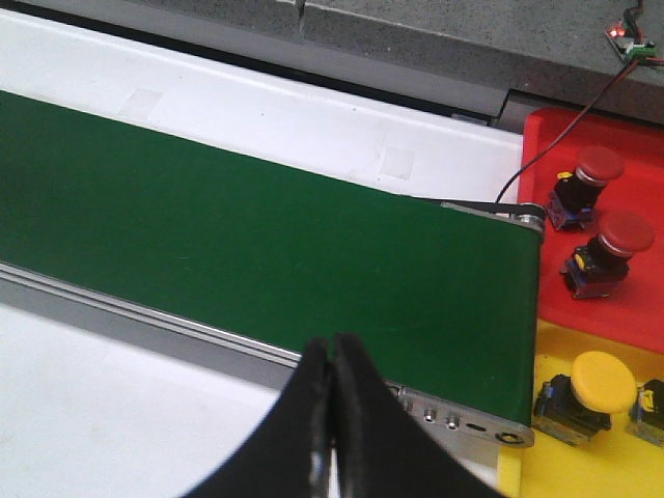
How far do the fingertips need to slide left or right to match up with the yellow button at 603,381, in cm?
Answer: That's 15.8 cm right.
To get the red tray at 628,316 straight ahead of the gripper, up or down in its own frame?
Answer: Move the gripper down.
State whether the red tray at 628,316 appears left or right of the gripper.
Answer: Confirmed: right.
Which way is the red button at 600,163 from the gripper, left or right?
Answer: For the red button at 600,163, it's right.
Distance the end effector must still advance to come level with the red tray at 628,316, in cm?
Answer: 27.2 cm forward.
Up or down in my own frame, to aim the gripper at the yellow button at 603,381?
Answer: Shift down.
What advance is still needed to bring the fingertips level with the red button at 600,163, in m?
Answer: That'd be 0.313 m.
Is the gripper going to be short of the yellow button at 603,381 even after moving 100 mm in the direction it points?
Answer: Yes
